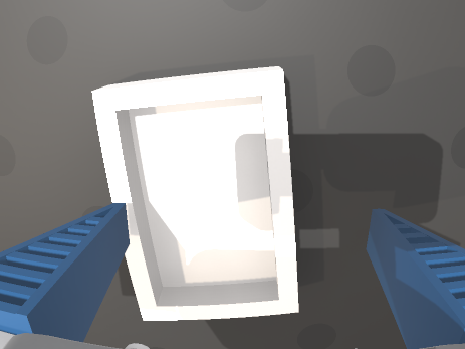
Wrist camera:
### L/R offset to the tray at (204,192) from the tips?
left: 0.016 m

### Robot, how far up or down in your own frame do you need to shift to line up with the tray?
up: 0.006 m

### If we only count the gripper's forward direction, how far is the tray from the fingertips?
A) 0.051 m B) 0.030 m C) 0.084 m D) 0.018 m
D) 0.018 m

